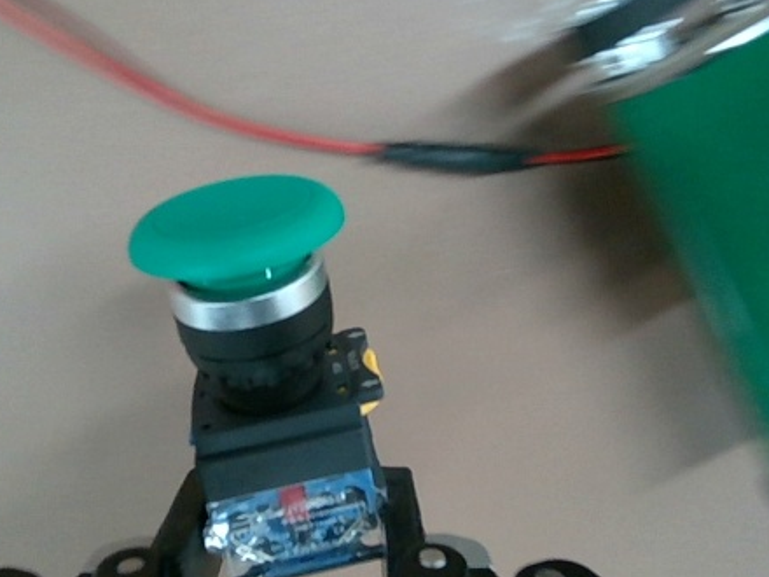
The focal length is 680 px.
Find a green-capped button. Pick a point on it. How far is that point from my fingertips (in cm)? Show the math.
Where the fingertips would meet: pixel (300, 506), depth ≈ 16.4 cm
Green-capped button: pixel (235, 238), depth ≈ 11.2 cm
Forward = object depth − fingertip depth = 11.2 − 16.4 = -5.2 cm
Right of the fingertips ≈ -0.7 cm
Down from the fingertips ≈ -6.4 cm
Distance = √(forward² + right² + down²) = √((-5.2)² + (-0.7)² + (-6.4)²) = 8.3 cm
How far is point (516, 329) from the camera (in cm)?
27.1
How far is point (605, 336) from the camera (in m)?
0.27
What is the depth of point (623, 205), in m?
0.26
